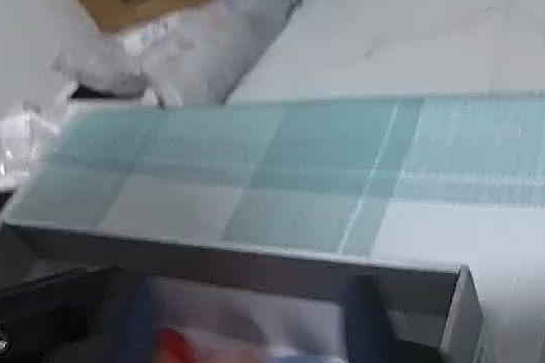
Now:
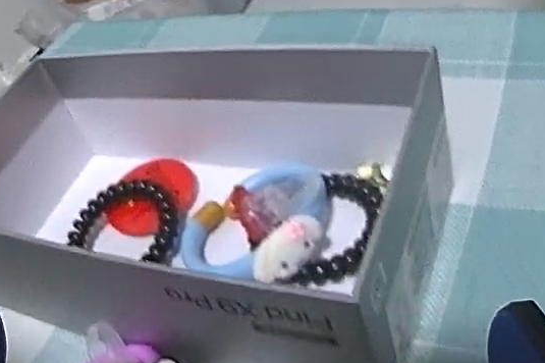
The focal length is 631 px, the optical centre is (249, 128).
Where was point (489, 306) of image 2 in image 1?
out of view
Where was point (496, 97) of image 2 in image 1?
out of view
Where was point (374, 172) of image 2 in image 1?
out of view
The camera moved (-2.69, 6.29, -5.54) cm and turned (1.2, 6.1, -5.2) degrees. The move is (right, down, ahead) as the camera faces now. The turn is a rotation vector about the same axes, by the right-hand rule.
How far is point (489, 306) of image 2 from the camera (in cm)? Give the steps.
In image 1: out of view, so can't triangulate
Depth by eye ~ 18.5 cm
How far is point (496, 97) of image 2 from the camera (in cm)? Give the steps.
In image 1: out of view, so can't triangulate
Depth by eye ~ 25.6 cm
